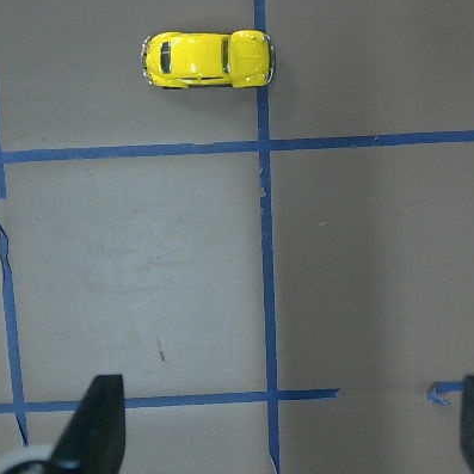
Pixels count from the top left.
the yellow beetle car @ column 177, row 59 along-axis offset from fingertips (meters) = 0.31
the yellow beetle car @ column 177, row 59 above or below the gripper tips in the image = above
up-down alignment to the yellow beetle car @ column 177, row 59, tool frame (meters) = up by 0.13
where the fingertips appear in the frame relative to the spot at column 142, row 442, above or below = above
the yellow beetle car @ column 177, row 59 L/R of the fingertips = left
